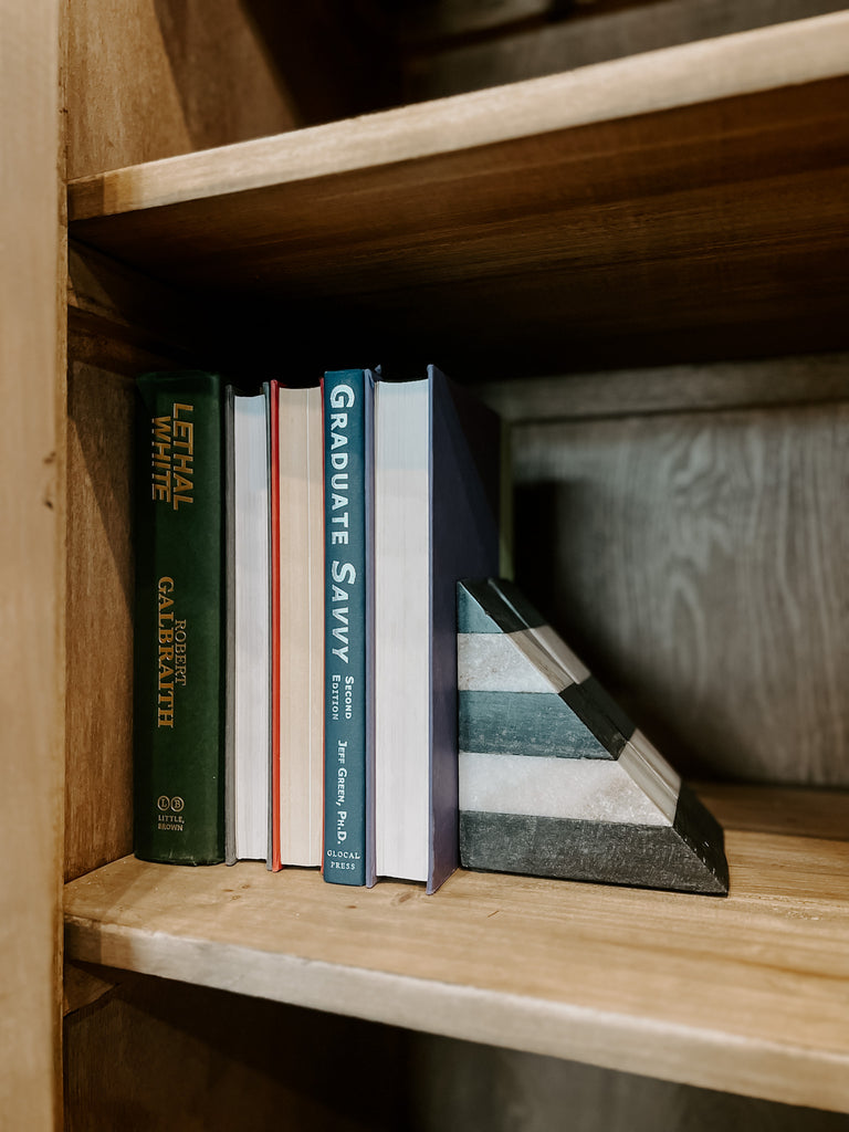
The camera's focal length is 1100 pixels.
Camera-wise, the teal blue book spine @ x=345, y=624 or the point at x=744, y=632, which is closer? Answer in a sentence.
That would be the teal blue book spine @ x=345, y=624.
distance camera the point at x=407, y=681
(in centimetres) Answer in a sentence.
Its depth is about 49.6 cm.
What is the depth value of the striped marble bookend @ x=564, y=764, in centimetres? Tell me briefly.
Depth: 49.6 cm.
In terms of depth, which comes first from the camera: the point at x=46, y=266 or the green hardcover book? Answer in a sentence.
The point at x=46, y=266 is the nearer one.
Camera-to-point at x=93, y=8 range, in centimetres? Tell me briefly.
50.8 cm from the camera.
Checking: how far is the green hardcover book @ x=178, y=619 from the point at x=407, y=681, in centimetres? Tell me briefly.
11.6 cm
